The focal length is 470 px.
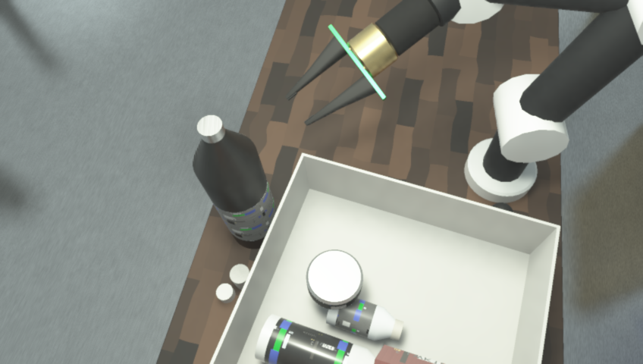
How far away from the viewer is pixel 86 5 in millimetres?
2482

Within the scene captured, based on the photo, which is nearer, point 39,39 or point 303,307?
point 303,307

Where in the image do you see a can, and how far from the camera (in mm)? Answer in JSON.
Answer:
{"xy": [334, 279], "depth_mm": 688}

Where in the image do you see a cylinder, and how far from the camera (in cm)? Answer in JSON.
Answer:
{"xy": [239, 275], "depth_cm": 74.9}

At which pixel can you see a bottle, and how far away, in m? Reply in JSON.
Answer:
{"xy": [234, 181], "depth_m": 0.604}

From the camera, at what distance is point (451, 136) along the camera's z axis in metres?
0.896

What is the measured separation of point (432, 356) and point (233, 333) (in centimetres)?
30.2

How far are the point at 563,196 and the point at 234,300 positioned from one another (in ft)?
4.970

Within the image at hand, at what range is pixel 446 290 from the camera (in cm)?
75.7

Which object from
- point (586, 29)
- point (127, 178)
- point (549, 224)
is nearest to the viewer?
point (586, 29)

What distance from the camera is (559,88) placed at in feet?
1.975

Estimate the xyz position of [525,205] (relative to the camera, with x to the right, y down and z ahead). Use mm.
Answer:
(357, 42, 821)

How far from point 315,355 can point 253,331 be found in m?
0.132

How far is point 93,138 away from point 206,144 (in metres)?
1.745

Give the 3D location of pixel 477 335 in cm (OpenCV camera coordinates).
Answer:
(24.0, 23.7, 72.2)

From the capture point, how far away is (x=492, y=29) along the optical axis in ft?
3.339

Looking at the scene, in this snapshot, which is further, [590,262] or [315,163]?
[590,262]

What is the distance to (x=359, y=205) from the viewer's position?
2.744ft

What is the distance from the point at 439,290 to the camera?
2.487ft

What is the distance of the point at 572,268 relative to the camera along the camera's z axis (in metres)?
1.687
